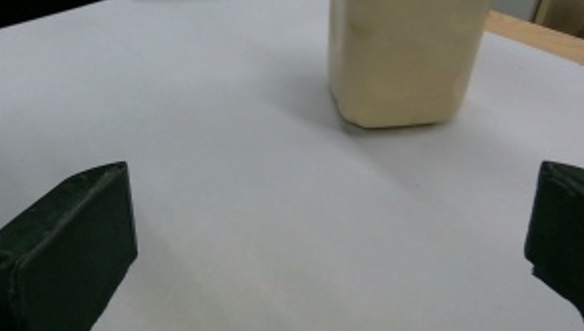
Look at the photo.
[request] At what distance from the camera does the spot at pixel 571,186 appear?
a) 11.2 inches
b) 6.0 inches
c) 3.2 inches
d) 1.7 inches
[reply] c
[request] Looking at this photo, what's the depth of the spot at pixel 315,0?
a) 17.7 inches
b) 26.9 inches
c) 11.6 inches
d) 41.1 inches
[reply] a
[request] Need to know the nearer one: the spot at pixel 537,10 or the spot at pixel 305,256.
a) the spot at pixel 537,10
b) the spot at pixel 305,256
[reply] b
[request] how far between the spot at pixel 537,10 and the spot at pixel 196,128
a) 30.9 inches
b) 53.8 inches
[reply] b
